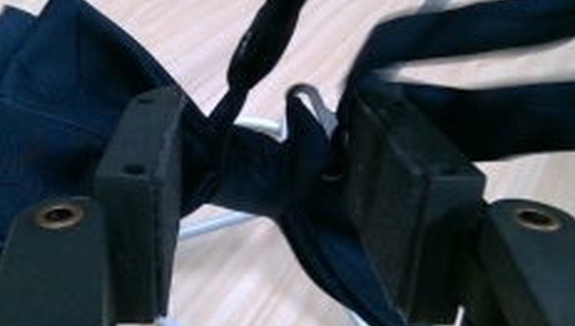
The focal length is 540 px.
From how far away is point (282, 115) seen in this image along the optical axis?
0.309 meters

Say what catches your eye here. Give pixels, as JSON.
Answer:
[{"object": "navy bow tie", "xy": [38, 100]}]

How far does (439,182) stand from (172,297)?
174 millimetres

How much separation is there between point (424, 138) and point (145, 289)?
1.96 inches

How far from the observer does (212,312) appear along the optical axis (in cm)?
23.2

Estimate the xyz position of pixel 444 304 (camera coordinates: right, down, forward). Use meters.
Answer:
(0.024, 0.022, 0.088)

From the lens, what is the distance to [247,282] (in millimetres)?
245

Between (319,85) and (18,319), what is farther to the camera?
(319,85)

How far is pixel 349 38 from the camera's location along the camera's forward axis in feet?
1.228

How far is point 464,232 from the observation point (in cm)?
8.2

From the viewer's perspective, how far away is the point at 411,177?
0.082m

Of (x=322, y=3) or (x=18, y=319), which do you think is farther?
(x=322, y=3)

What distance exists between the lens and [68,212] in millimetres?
72

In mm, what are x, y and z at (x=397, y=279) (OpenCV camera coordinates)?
(17, 18, 89)

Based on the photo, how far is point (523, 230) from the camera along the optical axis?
2.91 inches

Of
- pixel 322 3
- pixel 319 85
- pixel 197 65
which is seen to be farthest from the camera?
pixel 322 3

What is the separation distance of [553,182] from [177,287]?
25.6cm
